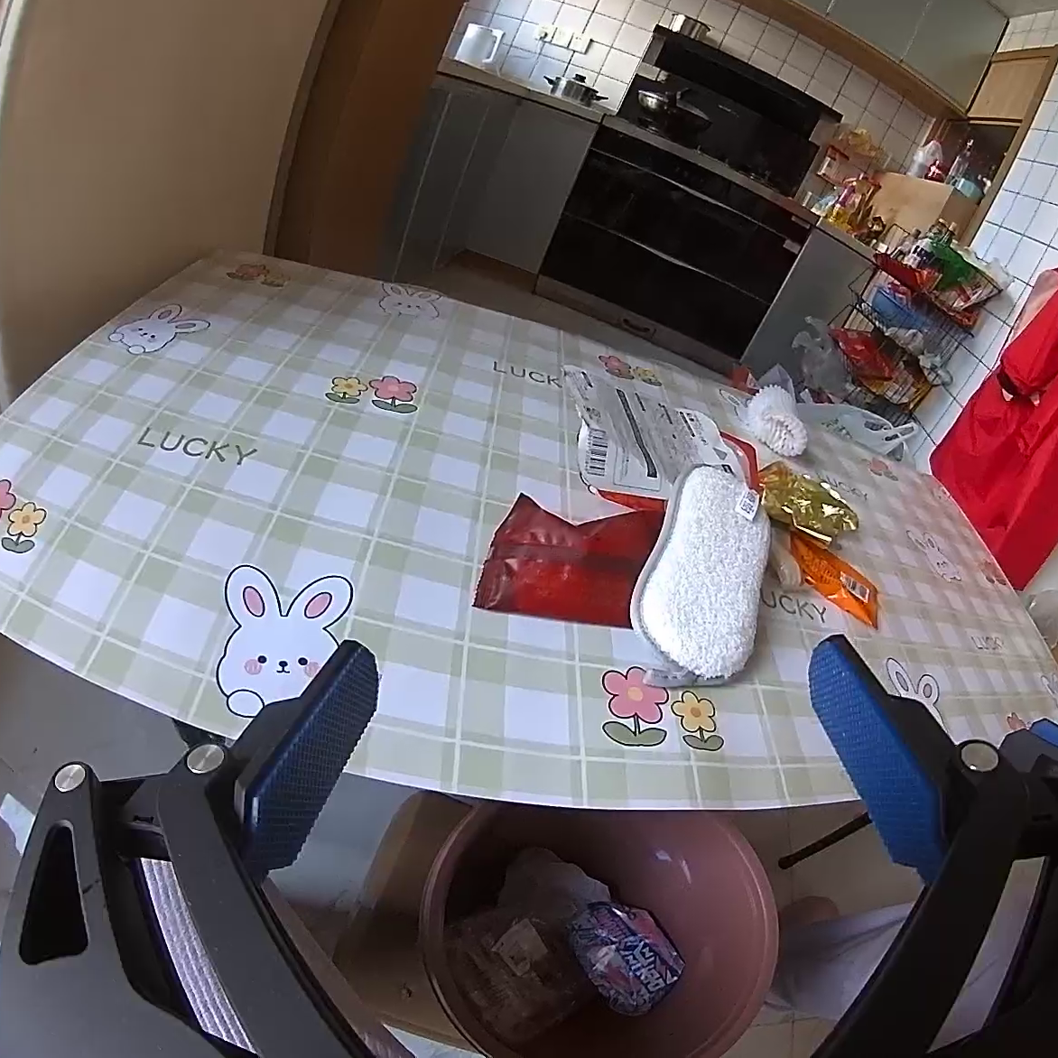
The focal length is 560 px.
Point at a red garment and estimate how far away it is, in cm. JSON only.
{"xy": [1026, 465], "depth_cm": 81.1}
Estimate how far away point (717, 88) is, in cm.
195.4
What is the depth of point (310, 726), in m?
0.079
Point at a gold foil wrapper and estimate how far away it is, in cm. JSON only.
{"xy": [811, 493], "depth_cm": 56.8}
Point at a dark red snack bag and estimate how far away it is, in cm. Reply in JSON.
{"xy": [545, 567], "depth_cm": 33.2}
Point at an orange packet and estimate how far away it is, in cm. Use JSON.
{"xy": [830, 575], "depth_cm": 47.2}
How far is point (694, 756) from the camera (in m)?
0.289
